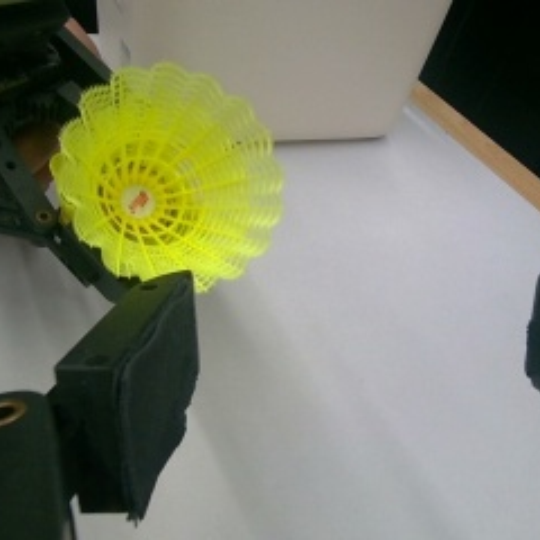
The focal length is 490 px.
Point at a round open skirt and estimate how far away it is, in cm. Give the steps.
Position in the image: (165, 169)
Endpoints: (97, 249), (244, 101)
Span in the image = √((244 - 97)² + (249 - 101)²) = 209 px
Real span ≈ 6.7 cm
Distance = focal length · real span / span in the image = 490 · 6.7 / 209 = 15.7 cm
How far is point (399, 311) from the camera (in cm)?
31.4
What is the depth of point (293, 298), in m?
0.297
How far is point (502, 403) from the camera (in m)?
0.284
